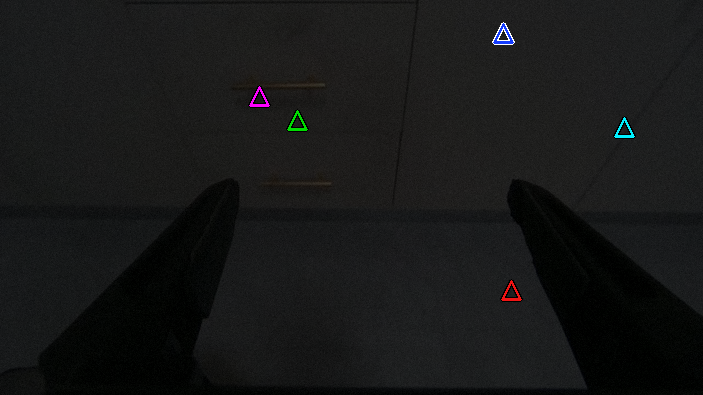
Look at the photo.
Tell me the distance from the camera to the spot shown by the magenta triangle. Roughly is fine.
approx. 67 cm
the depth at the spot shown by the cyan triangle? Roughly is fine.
approx. 71 cm
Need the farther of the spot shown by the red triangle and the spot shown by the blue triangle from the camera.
the spot shown by the red triangle
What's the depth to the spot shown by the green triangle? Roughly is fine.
approx. 72 cm
